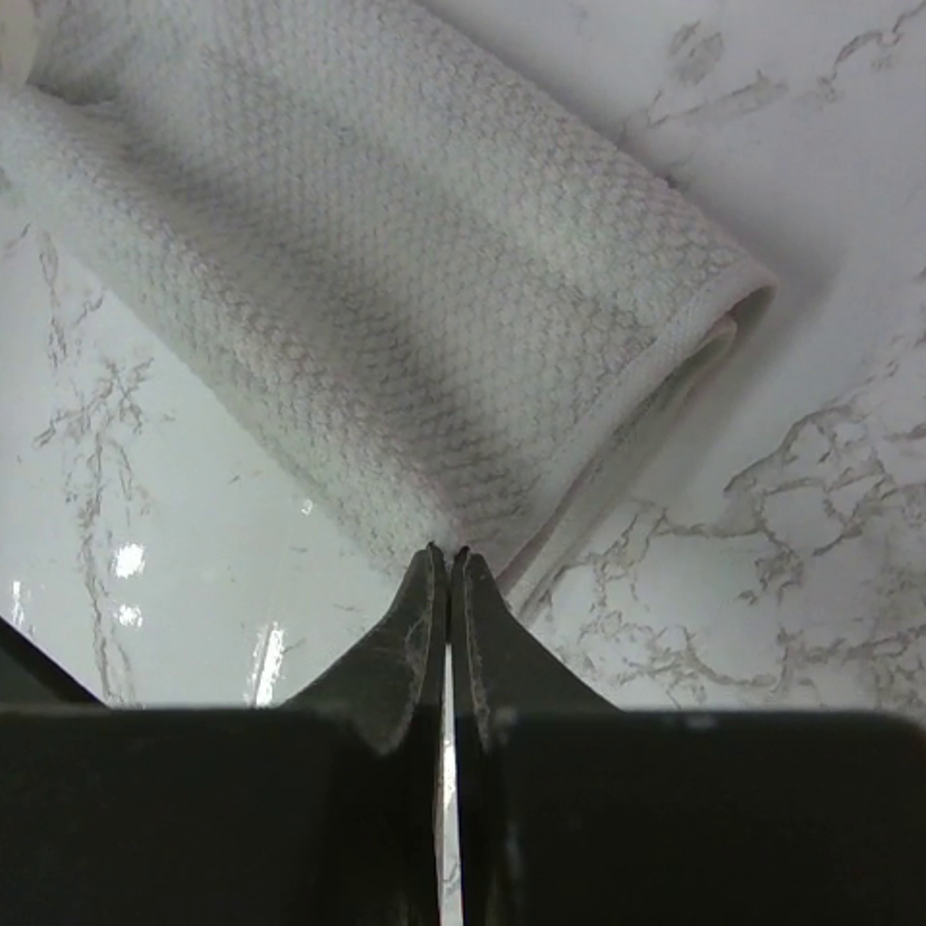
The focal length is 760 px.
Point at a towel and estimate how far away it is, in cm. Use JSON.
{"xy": [454, 307], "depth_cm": 20.0}
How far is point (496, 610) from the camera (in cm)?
11.1
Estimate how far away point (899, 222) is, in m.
0.16
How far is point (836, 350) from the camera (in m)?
0.17
